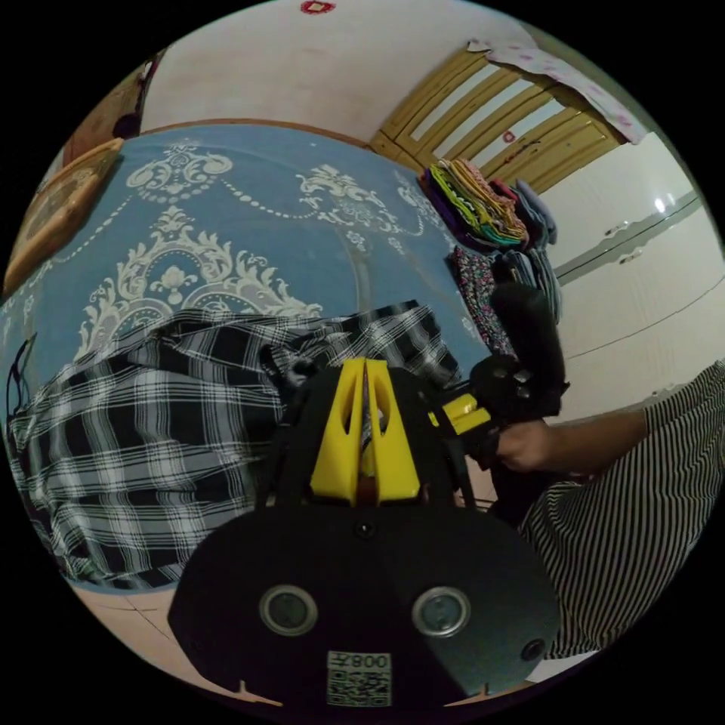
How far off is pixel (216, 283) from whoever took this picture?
25.6 centimetres
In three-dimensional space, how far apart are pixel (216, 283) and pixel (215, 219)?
15.4 centimetres
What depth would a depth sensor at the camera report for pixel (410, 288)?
48.1 centimetres
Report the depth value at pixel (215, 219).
27.0 centimetres
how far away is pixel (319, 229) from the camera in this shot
38.8 centimetres
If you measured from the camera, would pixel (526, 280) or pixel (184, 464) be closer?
pixel (184, 464)
